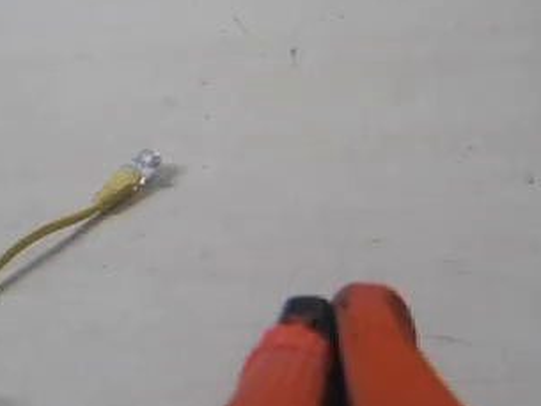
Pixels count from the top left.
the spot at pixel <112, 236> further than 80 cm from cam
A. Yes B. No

B.

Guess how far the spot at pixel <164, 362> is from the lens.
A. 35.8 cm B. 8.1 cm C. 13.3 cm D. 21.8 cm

A.

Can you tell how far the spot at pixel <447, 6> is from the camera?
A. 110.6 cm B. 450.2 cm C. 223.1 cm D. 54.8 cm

D.

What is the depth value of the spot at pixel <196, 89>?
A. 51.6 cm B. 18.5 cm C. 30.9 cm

A.

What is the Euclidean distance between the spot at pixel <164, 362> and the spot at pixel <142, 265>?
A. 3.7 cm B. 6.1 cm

B.

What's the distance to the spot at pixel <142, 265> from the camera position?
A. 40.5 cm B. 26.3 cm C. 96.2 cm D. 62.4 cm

A.

